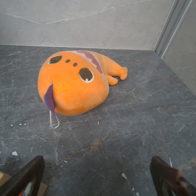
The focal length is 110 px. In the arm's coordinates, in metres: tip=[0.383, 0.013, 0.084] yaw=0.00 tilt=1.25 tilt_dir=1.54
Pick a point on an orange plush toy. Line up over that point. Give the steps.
Orange plush toy: at (73, 84)
Going straight down, the gripper lands at: (95, 180)
Error right in the image: about -0.038 m
Error up in the image: about 0.085 m
Image right, in the arm's axes = (cos(yaw), sin(yaw)) = (cos(0.00), sin(0.00)) = (1.000, 0.000)
Image up, in the arm's axes = (-sin(yaw), cos(yaw)) = (0.000, 1.000)
Move = error right * image right + error up * image up = -0.038 * (1.000, 0.000) + 0.085 * (0.000, 1.000) = (-0.038, 0.085) m
Goal = tip + move = (0.383, 0.013) + (-0.038, 0.085) = (0.345, 0.098) m
Distance to move = sqrt((-0.038)^2 + 0.085^2) = 0.093 m
Lined up before the move (within 0.02 m)? 0.093 >= 0.02, so no
